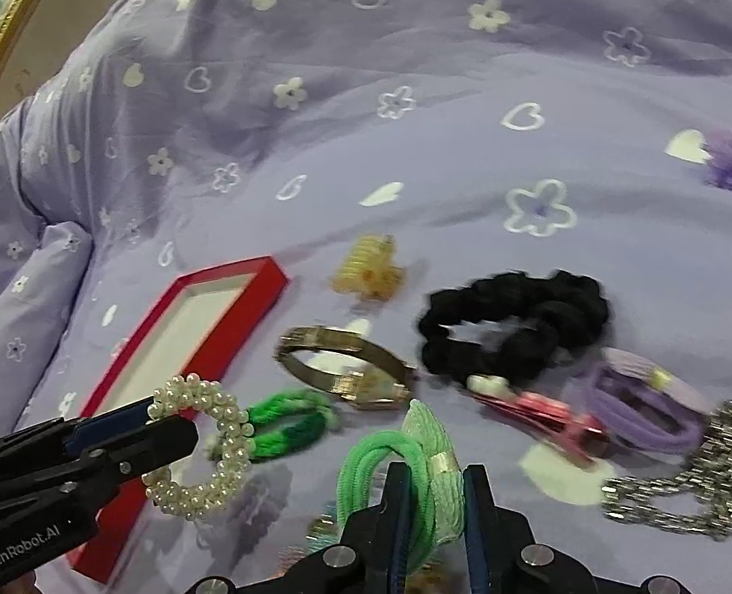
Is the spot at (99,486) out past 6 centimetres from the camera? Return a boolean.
true
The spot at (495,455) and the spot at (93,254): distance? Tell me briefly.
88.9 centimetres or so.
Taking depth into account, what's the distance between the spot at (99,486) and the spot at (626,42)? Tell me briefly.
48.2 centimetres
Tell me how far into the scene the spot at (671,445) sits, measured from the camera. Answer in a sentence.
That's 10.2 centimetres.
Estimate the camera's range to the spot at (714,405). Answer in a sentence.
It's 11.3 centimetres away.
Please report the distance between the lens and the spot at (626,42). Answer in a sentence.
I'd say 28.4 centimetres.
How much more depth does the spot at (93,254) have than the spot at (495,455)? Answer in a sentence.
The spot at (93,254) is farther by 60.1 centimetres.
